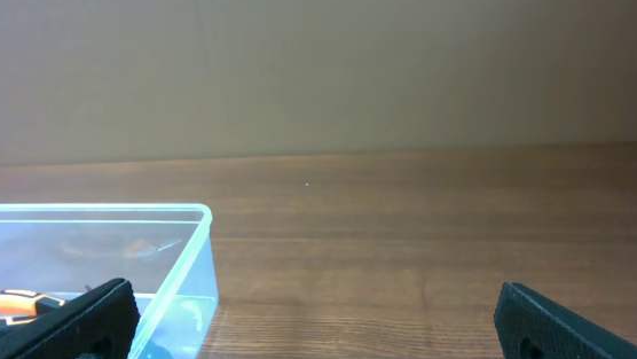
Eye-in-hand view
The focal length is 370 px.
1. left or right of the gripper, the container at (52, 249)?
left
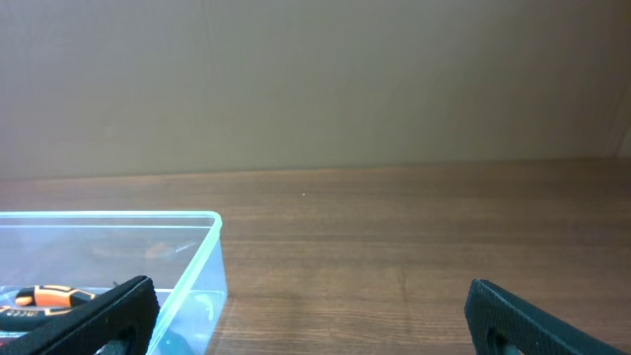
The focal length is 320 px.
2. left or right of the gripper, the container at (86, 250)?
left
